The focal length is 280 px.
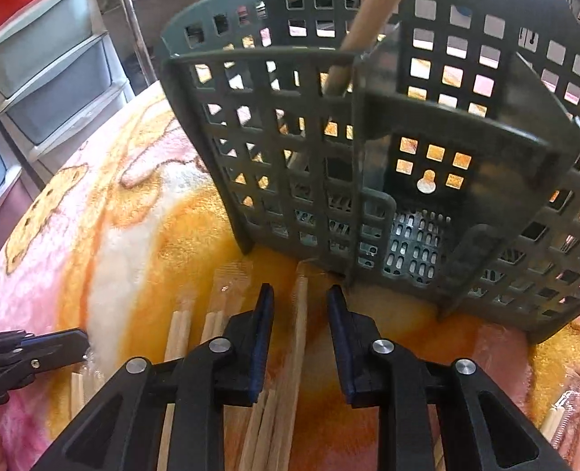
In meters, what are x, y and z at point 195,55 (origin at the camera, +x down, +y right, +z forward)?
(-0.051, -0.027, 0.063)

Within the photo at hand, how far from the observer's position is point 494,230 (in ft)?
0.213

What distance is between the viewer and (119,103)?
1.845 feet

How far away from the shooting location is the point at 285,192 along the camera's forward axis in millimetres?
101

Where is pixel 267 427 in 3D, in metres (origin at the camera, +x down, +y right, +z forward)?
(0.079, -0.010, 0.094)

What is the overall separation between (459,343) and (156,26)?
118.6 centimetres

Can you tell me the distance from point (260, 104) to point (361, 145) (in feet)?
0.100

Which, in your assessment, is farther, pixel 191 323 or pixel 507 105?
pixel 191 323

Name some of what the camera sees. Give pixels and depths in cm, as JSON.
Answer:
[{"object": "long round wooden stick", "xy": [375, 6], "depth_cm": 3.8}]

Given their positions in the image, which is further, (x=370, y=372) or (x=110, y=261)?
(x=110, y=261)

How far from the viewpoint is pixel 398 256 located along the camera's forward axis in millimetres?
132

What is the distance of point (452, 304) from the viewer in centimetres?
10.0

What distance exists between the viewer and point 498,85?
78mm

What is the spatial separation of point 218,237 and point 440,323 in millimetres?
127

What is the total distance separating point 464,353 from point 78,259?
0.252 meters

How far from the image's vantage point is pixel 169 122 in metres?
0.256

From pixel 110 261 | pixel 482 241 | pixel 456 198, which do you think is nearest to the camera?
pixel 482 241

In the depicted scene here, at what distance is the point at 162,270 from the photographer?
5.89 inches
